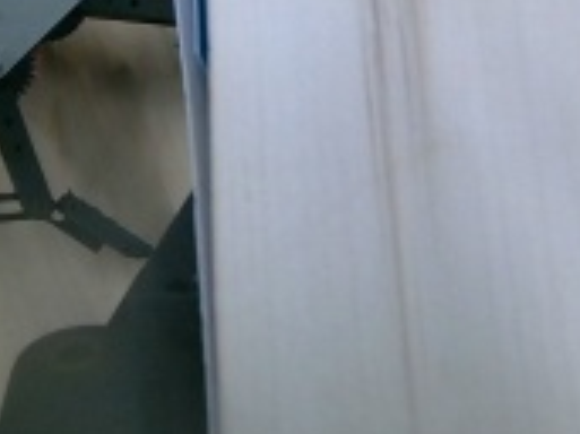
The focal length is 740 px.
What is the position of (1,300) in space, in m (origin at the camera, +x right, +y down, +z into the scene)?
(-0.121, 0.035, 0.327)

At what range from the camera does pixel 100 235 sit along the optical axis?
0.960 ft

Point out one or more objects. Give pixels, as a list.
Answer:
- page block [442, 198]

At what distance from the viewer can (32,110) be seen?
0.353 meters

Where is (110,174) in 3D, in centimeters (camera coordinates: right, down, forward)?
(-7.9, -1.9, 33.6)

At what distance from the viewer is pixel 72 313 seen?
32.0 cm

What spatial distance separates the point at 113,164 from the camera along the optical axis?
338mm

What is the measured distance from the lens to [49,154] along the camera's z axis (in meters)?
0.344

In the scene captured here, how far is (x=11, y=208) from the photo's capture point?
0.968 feet

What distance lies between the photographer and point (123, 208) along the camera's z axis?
0.331 meters

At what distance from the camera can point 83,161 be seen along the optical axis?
341 mm
